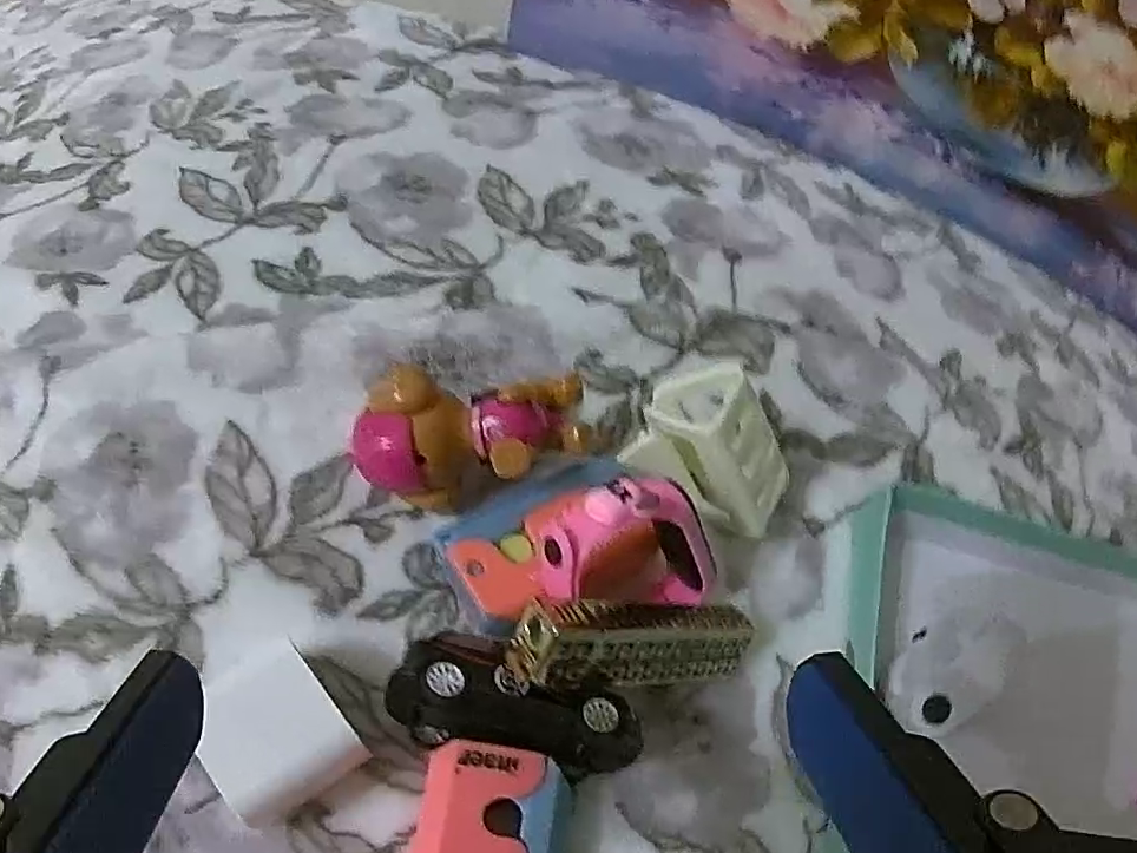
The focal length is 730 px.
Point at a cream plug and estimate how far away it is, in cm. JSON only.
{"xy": [711, 446], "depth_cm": 21.3}
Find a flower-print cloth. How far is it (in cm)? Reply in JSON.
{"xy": [21, 352], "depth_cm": 26.0}
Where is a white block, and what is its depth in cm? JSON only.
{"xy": [275, 741], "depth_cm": 17.8}
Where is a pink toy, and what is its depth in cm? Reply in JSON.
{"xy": [576, 552], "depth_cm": 19.2}
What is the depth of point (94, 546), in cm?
22.5
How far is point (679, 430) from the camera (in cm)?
21.9
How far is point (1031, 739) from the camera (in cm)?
20.9
